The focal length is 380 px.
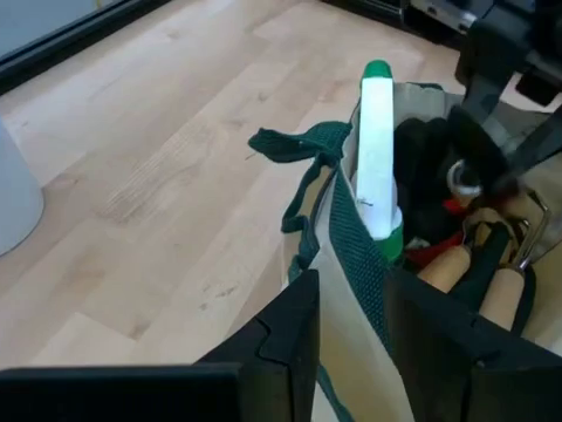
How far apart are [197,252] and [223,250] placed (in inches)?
0.74

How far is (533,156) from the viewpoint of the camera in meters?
0.164

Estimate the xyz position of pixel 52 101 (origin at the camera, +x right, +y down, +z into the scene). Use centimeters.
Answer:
(-21.4, -10.3, 37.5)

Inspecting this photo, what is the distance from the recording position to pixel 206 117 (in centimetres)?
38.2

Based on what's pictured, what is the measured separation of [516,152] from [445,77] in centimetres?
35.9

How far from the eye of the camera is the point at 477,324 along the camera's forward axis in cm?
6.7

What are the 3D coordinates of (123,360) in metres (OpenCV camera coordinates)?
(-0.095, 0.091, 0.237)

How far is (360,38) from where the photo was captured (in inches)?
20.36

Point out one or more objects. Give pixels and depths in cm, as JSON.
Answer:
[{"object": "green spray bottle", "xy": [377, 154], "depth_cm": 14.5}]

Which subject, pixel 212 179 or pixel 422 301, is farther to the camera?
pixel 212 179

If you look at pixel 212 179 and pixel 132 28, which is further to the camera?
pixel 132 28

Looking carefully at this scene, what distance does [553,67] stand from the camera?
6.74 inches

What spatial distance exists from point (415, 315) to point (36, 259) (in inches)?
10.86

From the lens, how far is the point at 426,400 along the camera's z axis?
0.244ft

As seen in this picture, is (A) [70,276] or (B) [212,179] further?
(B) [212,179]

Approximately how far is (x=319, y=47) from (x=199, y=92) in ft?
0.592

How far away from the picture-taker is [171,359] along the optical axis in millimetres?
239

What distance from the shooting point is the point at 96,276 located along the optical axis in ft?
0.883
